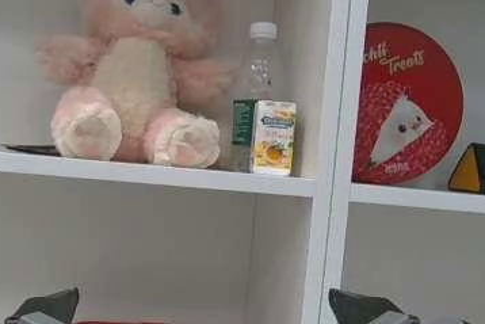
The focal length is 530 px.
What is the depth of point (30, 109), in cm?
72.8
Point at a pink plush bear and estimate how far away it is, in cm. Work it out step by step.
Location: (141, 64)
Edge pixels: (39, 51), (223, 67)
Apparent size = sqrt((223 - 39)^2 + (67 - 51)^2) = 185 px
True size: about 21.9 cm
Distance from the camera = focal length * true size / apparent size = 530 * 21.9 / 185 = 62.7 cm
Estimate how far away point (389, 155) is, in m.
0.702
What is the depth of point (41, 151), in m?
0.608
